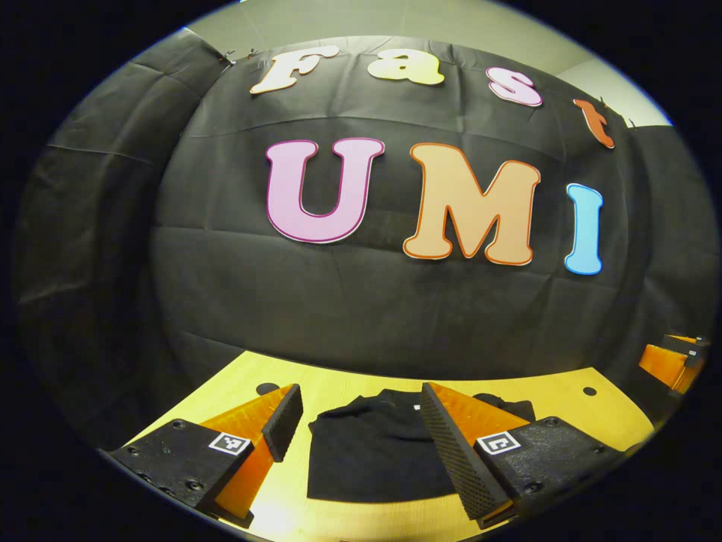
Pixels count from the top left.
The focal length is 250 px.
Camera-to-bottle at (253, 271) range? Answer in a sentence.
There isn't a bottle in this view.
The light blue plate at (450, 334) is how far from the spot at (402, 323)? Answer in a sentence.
The camera can't see the light blue plate from here.
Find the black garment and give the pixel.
(376, 452)
